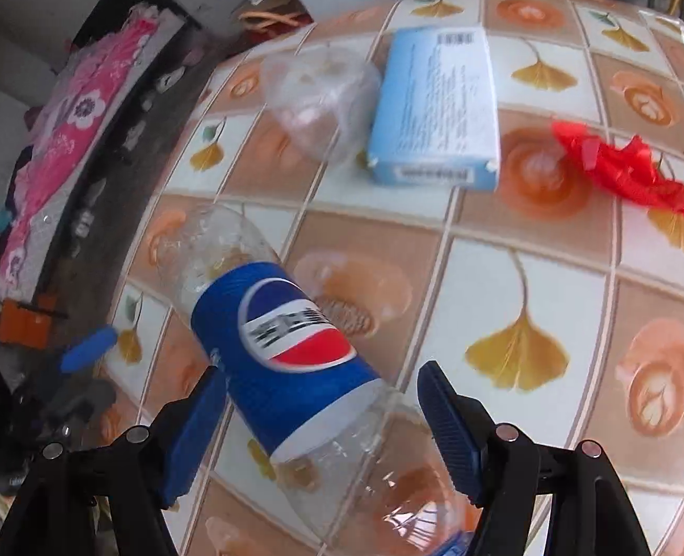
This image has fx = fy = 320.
camera proximity pixel (165,54) vs pixel (387,525) ... Pixel (387,525).
depth difference (pixel (122,185) farther than pixel (526,252)) ... 1.36m.
3D distance between pixel (451,242) and pixel (165,54) ... 2.20m.
pixel (440,317) depth estimate ... 0.16m.
camera range to pixel (451,242) ... 0.17m.
3D distance between pixel (387,525) and pixel (440,317) ... 0.12m.
camera depth of pixel (515,335) ... 0.14m.
